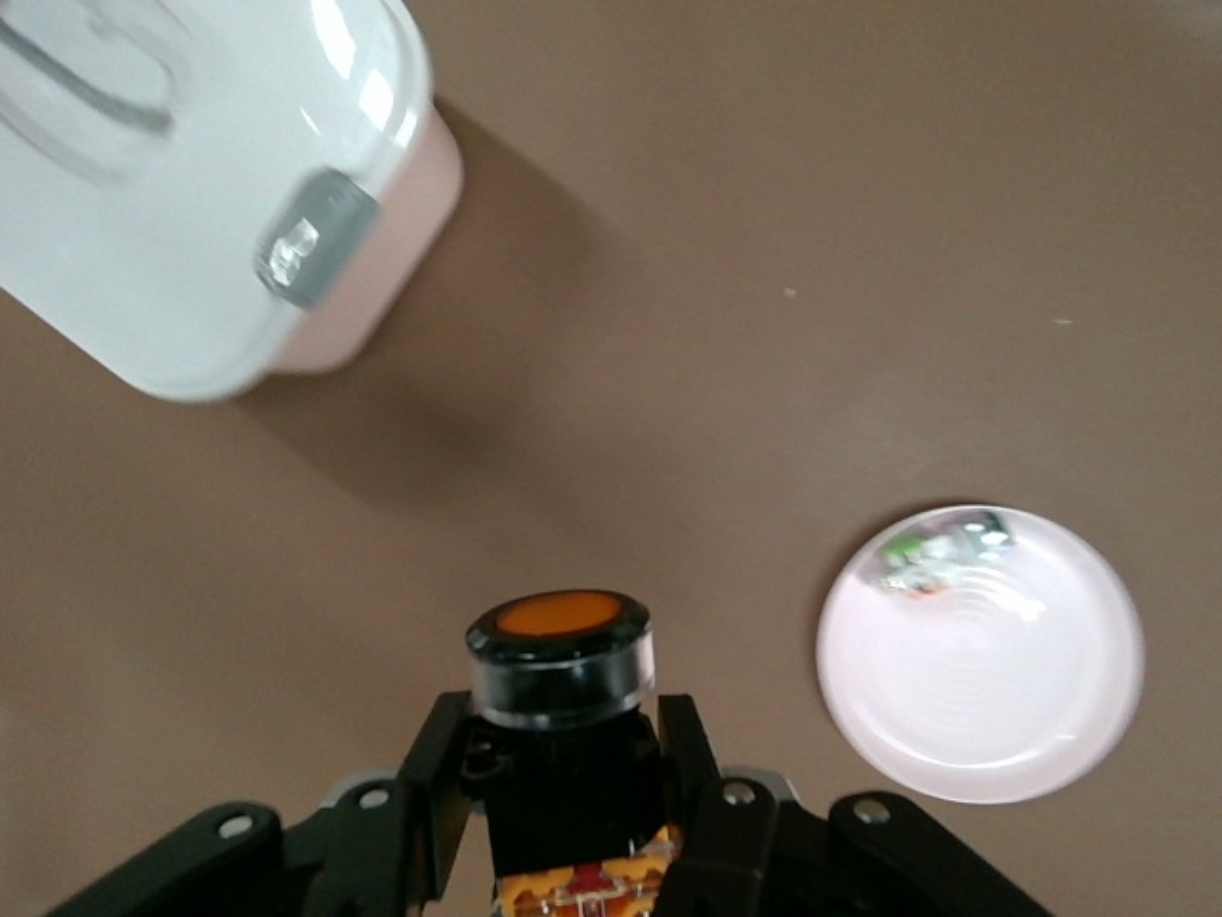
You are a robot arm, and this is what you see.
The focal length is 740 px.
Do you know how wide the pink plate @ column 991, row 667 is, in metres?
0.193 m.

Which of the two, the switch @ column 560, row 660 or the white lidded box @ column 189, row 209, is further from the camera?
The white lidded box.

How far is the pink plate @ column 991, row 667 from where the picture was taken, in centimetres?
46.4 cm.

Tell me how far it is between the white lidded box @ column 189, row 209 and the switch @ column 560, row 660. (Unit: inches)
13.8 in.

